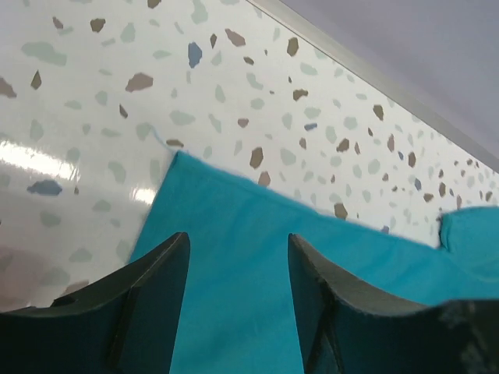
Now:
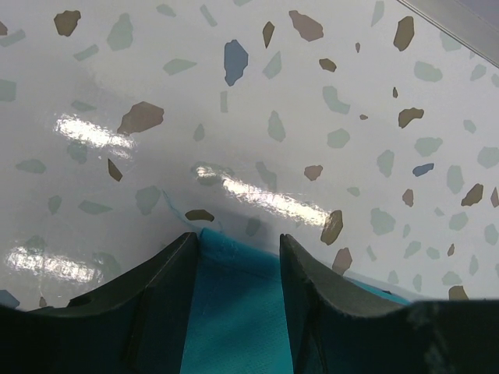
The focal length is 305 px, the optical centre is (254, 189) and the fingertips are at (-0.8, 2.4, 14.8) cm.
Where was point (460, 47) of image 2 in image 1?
[326, 57]
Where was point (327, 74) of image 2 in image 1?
[249, 66]
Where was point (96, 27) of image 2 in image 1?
[114, 28]
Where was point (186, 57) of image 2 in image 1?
[166, 49]
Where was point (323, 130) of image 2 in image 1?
[248, 98]
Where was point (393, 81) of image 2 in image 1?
[288, 73]
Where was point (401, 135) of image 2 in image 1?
[295, 105]
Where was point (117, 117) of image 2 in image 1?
[125, 80]
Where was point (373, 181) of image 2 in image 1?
[280, 131]
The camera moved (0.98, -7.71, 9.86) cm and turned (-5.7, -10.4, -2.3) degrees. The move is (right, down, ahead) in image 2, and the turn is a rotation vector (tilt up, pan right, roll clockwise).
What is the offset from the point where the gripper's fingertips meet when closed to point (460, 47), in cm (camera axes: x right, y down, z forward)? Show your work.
Same point in image 1: (326, 57)
Lens distortion: small
With the camera's turn undone = (326, 57) rotated by (5.7, 10.4, 2.3) degrees = (400, 13)
Parallax in x = 400 - 460 = -60 px
Pixels from centre = 400 - 254 = 146 px
Depth = (focal length * move right - pixels from centre * move ahead) / parallax = (305 * 0.98 - 146 * 9.86) / (-60) = (298.9 - 1439.56) / (-60) = -1140.66 / (-60) = 19.0 cm
Right of the camera: about 13.0 cm
Down from the camera: about -9.0 cm
From the fingertips = (right, down, depth) - fingertips = (13.0, -9.0, 19.0) - (-0.8, 2.4, 14.8) = (13.8, -11.4, 4.2) cm
Between the fingers? no
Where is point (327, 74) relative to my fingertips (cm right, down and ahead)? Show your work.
Same point in image 1: (249, 66)
Lens distortion: small
With the camera's turn undone = (249, 66) rotated by (5.7, 10.4, 2.3) degrees = (312, 28)
Parallax in y = 28 - 74 = -46 px
Pixels from centre = 28 - 189 = -161 px
Depth = (focal length * move down - pixels from centre * move ahead) / parallax = (305 * (-7.71) - (-161) * 9.86) / (-46) = (-2351.55 - (-1587.46)) / (-46) = -764.09 / (-46) = 16.6 cm
Right of the camera = (x - centre x) * depth / focal length = (327 - 254) * 16.6 / 305 = 4.0 cm
Down from the camera = (y - centre y) * depth / focal length = (74 - 189) * 16.6 / 305 = -6.3 cm
From the fingertips = (right, down, depth) - fingertips = (4.0, -6.3, 16.6) - (-0.8, 2.4, 14.8) = (4.8, -8.7, 1.8) cm
Between the fingers? no
